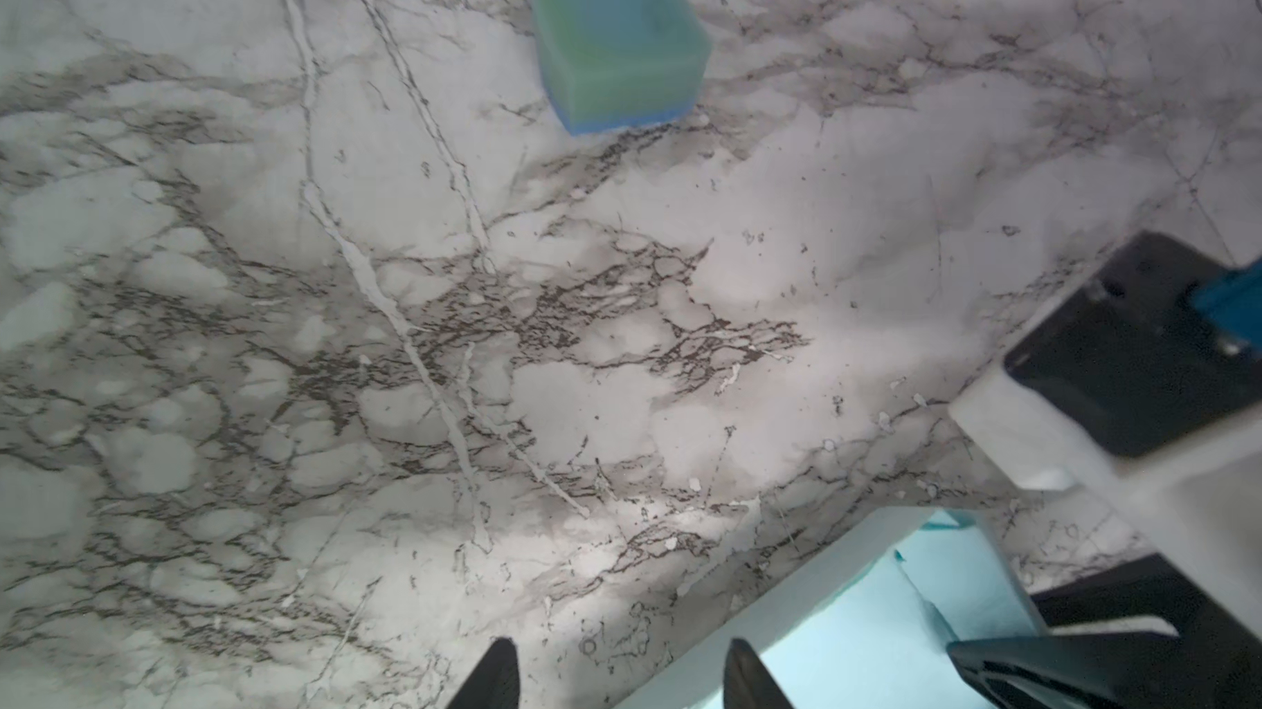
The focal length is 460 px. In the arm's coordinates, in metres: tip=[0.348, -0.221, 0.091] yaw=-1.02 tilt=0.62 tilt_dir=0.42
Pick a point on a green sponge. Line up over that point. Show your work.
Green sponge: pixel (622, 41)
Where the gripper would land: (591, 579)
Offset right in the image ≈ 0.009 m
Offset up in the image ≈ 0.187 m
Image right, in the arm's axes = (cos(yaw), sin(yaw)) = (cos(-1.02), sin(-1.02)) = (0.523, -0.852)
Image up, in the arm's axes = (-sin(yaw), cos(yaw)) = (0.852, 0.523)
Move = offset right · image right + offset up · image up = 0.009 · (0.523, -0.852) + 0.187 · (0.852, 0.523) = (0.164, 0.090) m
New position = tip + move = (0.348, -0.221) + (0.164, 0.090) = (0.512, -0.131) m
Length of the move = √(0.164² + 0.090²) = 0.187 m
Lined up before moving (within 0.02 m)? 0.187 ≥ 0.02, so no
